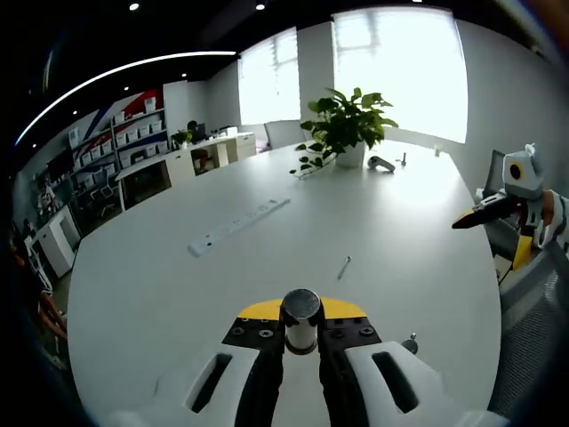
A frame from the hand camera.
From where the camera sits, does the spot at pixel 191,318 lie nearer than the metal pin located at 302,318?
A: Yes
B: No
Answer: B
What's nearer the camera in this picture, the spot at pixel 244,341 or the spot at pixel 222,111?
A: the spot at pixel 222,111
B: the spot at pixel 244,341
Answer: B
From this vantage point, how far off is the spot at pixel 427,240?
A: 13.3 inches
B: 26.5 inches
Answer: A
Report the point-to-point distance between the spot at pixel 169,327 and the metal pin located at 302,318.
A: 9.8 inches
B: 17.9 inches
Answer: A
What's the depth of the spot at pixel 166,216 in this frame?
A: 13.3 inches
B: 19.5 inches
Answer: B
Depth estimate for the spot at pixel 169,327, please.
A: 7.7 inches
B: 13.9 inches
Answer: A
